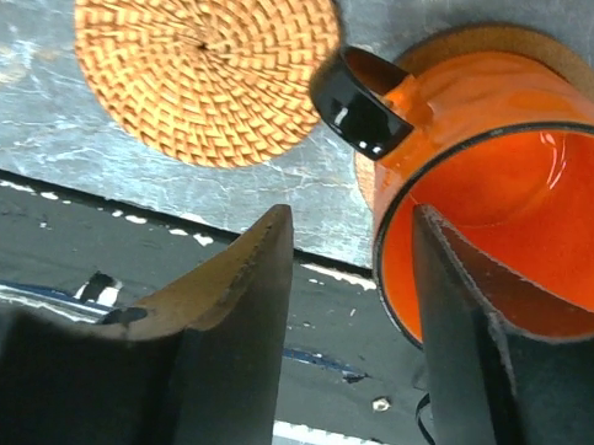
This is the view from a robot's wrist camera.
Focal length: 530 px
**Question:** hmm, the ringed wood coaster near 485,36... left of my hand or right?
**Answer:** Right!

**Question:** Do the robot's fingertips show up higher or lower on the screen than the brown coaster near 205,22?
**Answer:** The robot's fingertips are lower in the camera image.

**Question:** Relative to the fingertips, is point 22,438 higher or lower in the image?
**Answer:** In the image, point 22,438 appears lower than the fingertips.

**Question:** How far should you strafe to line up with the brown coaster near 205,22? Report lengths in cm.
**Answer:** It comes to 5.9 centimeters to the left.

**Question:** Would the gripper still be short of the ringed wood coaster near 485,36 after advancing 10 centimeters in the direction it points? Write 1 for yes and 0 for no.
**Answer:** 0

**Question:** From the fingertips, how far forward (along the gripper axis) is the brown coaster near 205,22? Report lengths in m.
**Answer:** Around 0.091 meters forward.

